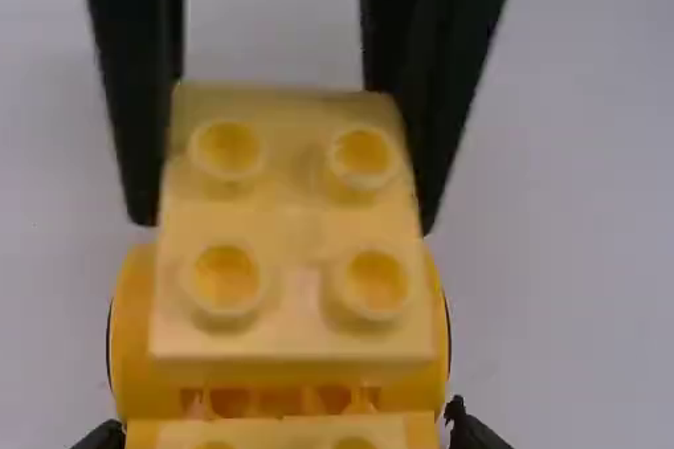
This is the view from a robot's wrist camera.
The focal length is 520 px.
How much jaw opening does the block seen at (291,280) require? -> 1.2 inches, roughly.
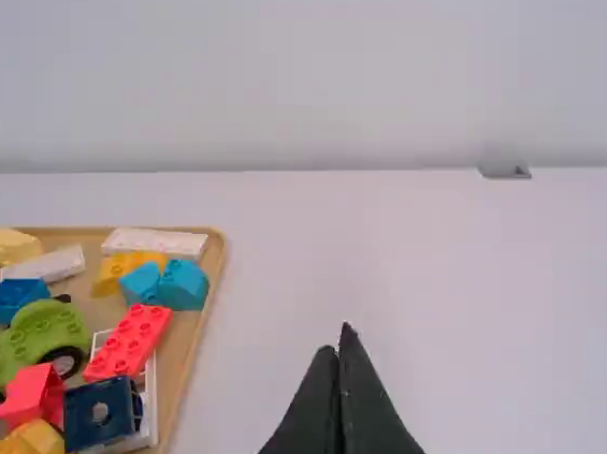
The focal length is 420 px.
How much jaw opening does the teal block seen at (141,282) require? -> 1.2 inches, roughly.
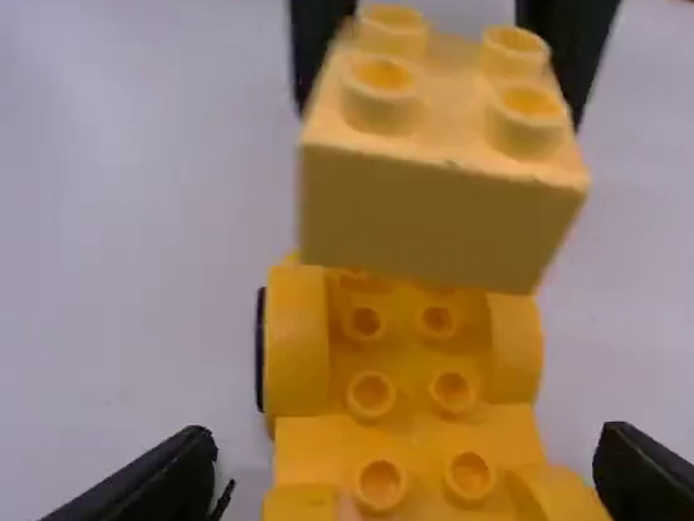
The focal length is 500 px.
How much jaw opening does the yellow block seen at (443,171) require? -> 1.2 inches, roughly.
